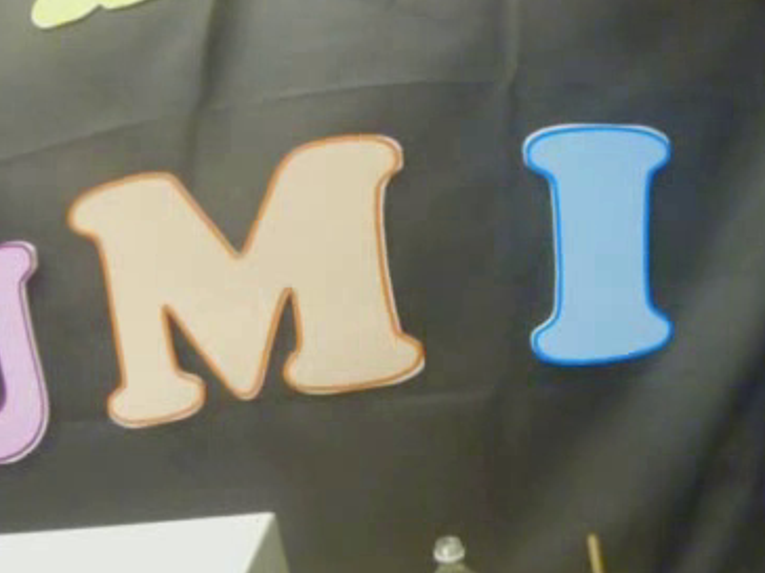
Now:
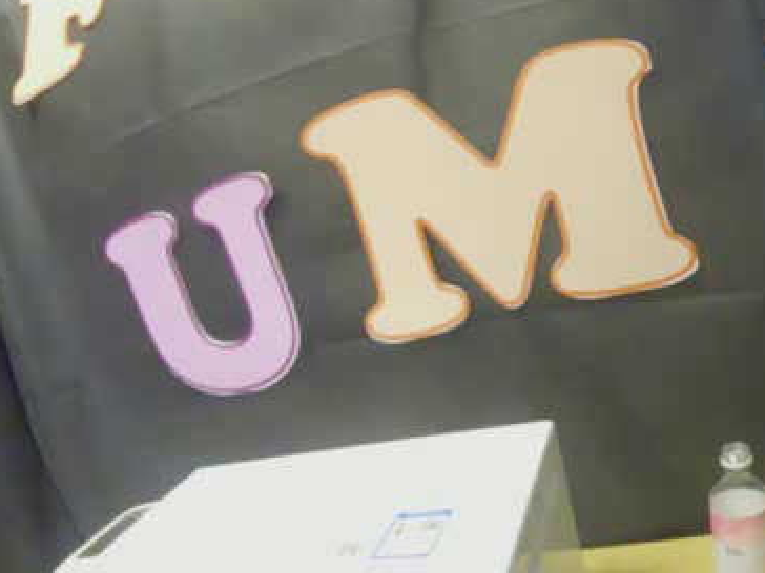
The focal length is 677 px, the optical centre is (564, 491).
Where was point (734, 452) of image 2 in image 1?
[447, 545]
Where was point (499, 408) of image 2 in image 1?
[223, 497]
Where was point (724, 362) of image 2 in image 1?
[444, 457]
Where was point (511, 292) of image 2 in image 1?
[245, 384]
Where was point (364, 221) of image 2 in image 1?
[115, 303]
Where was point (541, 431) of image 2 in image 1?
[259, 522]
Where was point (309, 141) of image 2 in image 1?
[76, 217]
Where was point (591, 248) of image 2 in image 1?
[323, 345]
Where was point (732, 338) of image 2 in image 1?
[454, 435]
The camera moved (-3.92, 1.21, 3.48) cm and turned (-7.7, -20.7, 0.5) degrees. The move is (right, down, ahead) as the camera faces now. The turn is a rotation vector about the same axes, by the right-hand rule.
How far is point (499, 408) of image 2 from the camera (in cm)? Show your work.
Match in image 1: (223, 497)
Lens distortion: too large to triangulate
Estimated depth ≈ 75.3 cm
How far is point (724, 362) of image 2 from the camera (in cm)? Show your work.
Match in image 1: (444, 457)
Lens distortion: too large to triangulate
Estimated depth ≈ 69.7 cm
